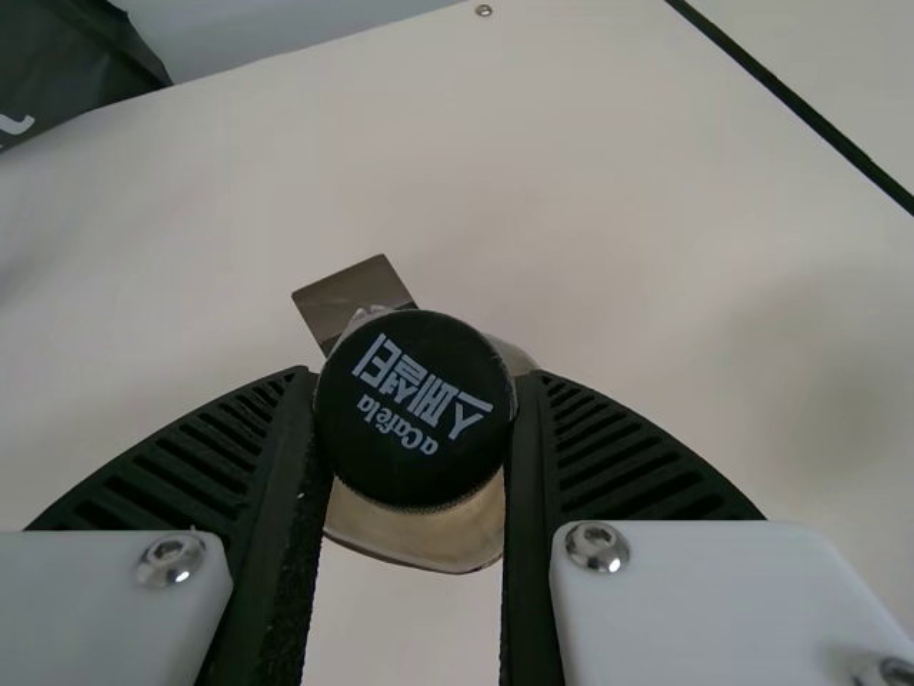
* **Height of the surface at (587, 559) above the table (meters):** 0.221
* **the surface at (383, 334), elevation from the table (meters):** 0.191
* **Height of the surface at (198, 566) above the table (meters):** 0.217
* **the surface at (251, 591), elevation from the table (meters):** 0.212
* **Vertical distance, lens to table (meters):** 0.291
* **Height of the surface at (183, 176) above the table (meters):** 0.000
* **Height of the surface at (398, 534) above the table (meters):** 0.155
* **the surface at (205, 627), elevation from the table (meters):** 0.219
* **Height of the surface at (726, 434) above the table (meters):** 0.000
